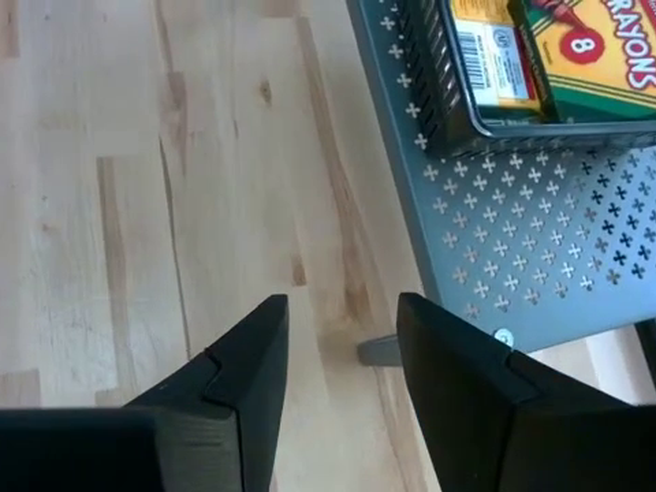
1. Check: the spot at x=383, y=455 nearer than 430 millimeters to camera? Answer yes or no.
yes
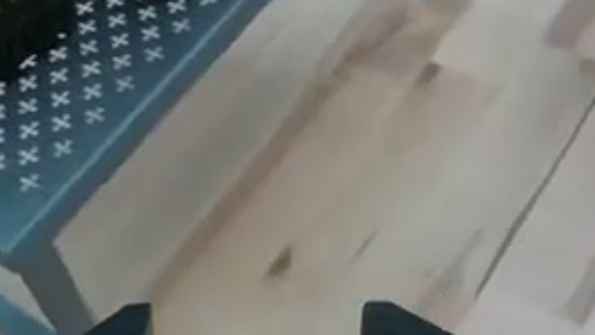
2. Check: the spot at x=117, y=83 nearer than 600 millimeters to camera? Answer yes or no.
yes
